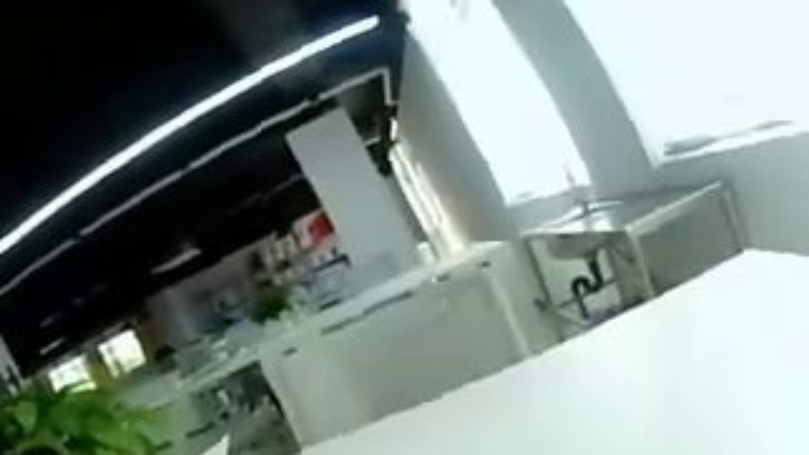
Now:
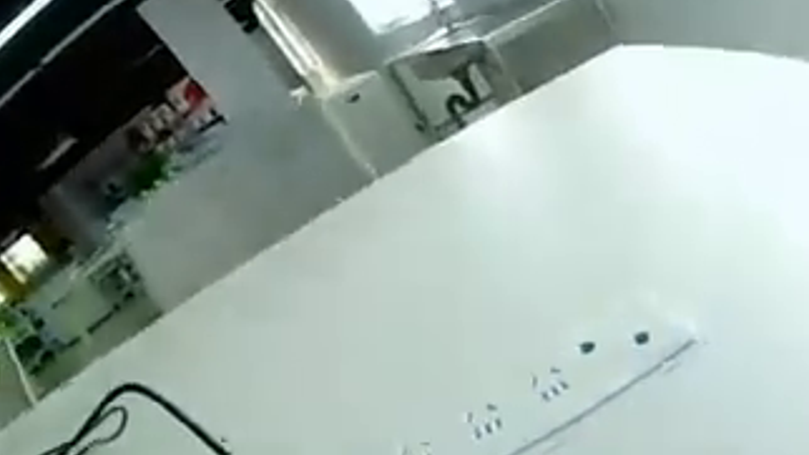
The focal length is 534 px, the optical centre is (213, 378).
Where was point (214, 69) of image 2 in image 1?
[347, 209]
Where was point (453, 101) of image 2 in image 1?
[578, 282]
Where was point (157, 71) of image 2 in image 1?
[289, 201]
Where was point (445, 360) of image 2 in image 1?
out of view
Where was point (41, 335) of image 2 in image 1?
hidden
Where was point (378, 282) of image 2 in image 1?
out of view
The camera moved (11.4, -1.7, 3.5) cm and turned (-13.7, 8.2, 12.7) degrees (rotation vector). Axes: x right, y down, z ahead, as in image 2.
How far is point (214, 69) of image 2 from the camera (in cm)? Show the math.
Match in image 1: (347, 209)
Lens distortion: too large to triangulate
Depth ≈ 425.0 cm
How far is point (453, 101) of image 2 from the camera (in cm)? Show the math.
Match in image 1: (578, 282)
Lens distortion: too large to triangulate
Depth ≈ 177.6 cm
